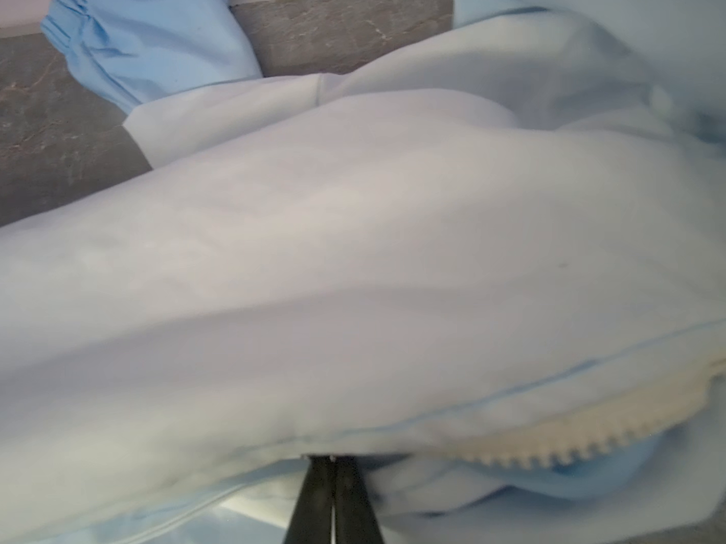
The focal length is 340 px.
farther one between pixel [149, 59] and pixel [292, 96]: pixel [149, 59]
pixel [54, 144] observed depth: 32.2 centimeters
pixel [273, 53] depth: 28.1 centimeters
proximity winner pixel [347, 56] vs pixel [255, 108]: pixel [255, 108]
Euclidean distance pixel [292, 96] to pixel [54, 144]: 29.5 centimeters
pixel [1, 125] distance from viewpoint: 34.7 centimeters
